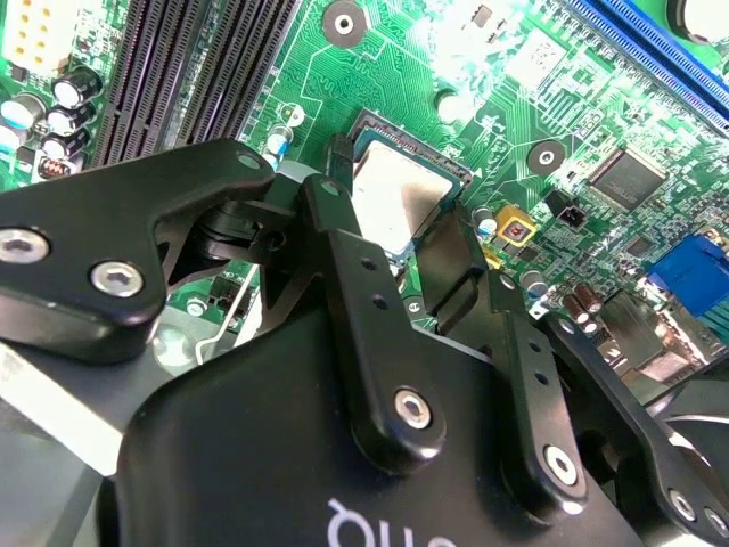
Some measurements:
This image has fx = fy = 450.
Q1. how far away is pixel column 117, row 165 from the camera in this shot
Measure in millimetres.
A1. Somewhere near 84 mm.

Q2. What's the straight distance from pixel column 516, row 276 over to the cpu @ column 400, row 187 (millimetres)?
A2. I'd say 64 mm.

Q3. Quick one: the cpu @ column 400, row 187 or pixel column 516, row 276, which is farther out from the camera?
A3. Pixel column 516, row 276 is deeper.

